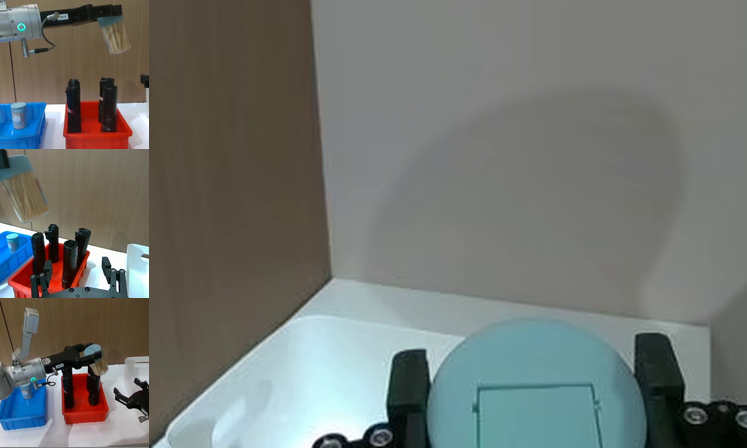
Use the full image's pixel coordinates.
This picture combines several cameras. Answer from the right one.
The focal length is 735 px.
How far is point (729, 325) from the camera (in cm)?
85.2
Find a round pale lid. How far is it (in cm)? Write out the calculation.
Pixel: (532, 430)
Edges: (429, 433), (643, 411)
Size in pixels = √((643 - 429)² + (433 - 411)²) = 215 px
Physical size ≈ 4.8 cm
Distance = focal length · physical size / size in pixels = 735 · 4.8 / 215 = 16.4 cm
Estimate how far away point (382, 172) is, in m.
0.92
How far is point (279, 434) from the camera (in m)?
0.64
